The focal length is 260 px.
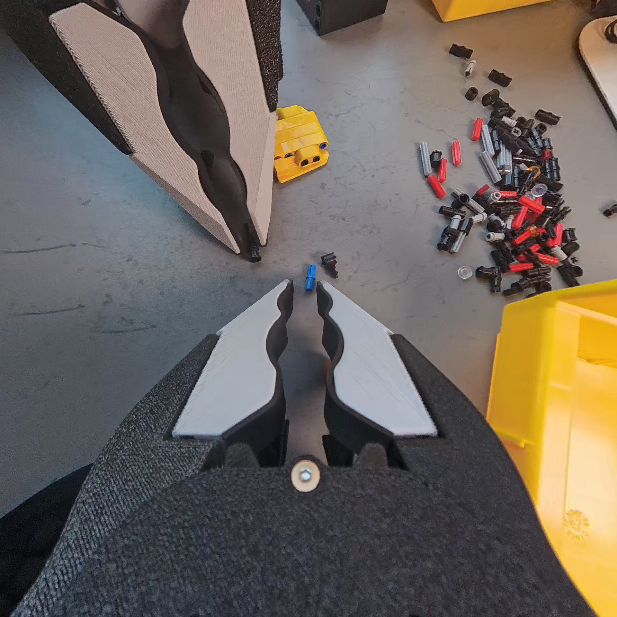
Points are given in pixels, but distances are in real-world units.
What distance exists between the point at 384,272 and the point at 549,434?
0.10 metres

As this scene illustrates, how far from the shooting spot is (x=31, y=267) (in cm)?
14.6

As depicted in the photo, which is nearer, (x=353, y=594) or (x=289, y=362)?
(x=353, y=594)

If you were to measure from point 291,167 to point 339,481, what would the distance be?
0.17 m

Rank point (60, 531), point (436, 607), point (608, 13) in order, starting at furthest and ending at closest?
point (608, 13) → point (60, 531) → point (436, 607)

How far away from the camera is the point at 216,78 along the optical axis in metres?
0.10

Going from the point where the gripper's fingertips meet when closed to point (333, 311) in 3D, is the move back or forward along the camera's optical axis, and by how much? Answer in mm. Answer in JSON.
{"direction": "back", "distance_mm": 44}

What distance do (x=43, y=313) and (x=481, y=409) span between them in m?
0.25

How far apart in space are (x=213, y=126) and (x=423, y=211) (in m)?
0.15

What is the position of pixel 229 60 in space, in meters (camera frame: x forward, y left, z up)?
(0.100, 0.031, 0.096)

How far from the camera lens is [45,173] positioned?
0.16 m

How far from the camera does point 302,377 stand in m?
0.15

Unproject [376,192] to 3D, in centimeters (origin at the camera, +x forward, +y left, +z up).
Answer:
(17.1, -4.5, 7.7)

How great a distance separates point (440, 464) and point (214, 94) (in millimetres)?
146

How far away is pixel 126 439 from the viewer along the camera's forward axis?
62mm

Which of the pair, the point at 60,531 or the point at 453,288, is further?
the point at 453,288

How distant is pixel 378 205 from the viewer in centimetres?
17.0

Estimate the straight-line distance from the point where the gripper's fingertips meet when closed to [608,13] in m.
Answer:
0.33

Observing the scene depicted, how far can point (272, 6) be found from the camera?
3.73 inches

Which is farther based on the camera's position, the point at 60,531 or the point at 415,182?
the point at 415,182

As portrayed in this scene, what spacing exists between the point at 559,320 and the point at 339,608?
0.13 metres

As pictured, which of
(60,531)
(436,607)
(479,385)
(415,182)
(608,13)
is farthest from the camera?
(608,13)

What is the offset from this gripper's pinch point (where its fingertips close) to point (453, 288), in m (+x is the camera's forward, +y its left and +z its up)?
(0.011, -0.092, -0.002)

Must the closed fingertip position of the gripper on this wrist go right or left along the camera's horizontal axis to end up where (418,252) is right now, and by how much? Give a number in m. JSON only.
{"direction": "right", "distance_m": 0.071}

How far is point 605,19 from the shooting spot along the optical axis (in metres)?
0.21

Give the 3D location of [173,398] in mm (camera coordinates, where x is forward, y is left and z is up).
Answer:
(71, 37, -25)

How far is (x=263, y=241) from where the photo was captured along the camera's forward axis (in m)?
0.15
